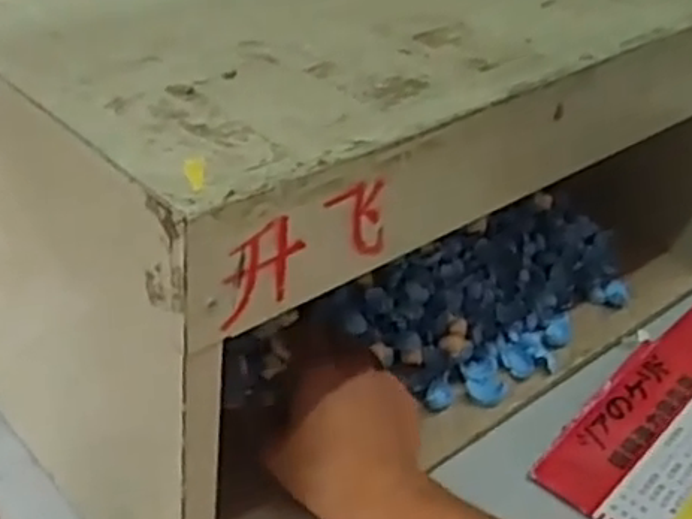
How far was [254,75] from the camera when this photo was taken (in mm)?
456

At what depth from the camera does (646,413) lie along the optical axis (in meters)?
0.680

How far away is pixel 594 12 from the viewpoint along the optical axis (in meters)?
0.563

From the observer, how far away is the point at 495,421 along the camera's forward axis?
66.0 centimetres

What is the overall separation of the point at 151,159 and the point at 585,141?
10.57 inches

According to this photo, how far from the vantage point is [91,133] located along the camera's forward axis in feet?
1.292

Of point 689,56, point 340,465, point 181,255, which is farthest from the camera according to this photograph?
point 689,56

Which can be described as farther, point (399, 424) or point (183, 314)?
point (399, 424)

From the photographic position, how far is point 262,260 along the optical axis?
39.3cm

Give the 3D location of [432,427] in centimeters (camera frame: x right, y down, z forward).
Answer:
(5.9, 11.6, 64.2)

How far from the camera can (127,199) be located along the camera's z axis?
0.373 metres

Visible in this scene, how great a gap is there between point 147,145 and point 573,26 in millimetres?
276

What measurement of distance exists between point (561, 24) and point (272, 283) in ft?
0.830

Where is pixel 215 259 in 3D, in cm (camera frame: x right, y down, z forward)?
(-5.3, 0.0, 37.2)

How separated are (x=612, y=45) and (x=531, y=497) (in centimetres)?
29.0

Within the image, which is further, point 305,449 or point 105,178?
point 305,449

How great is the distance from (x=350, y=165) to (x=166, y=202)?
0.087 meters

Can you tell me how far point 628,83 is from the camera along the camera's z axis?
0.536 m

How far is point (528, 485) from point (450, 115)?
0.294 meters

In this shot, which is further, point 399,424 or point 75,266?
point 399,424

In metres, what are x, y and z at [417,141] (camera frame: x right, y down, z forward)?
(0.032, -0.054, 0.427)

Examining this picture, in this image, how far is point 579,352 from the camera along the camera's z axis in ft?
2.361

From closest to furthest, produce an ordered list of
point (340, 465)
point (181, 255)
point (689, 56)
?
1. point (181, 255)
2. point (340, 465)
3. point (689, 56)
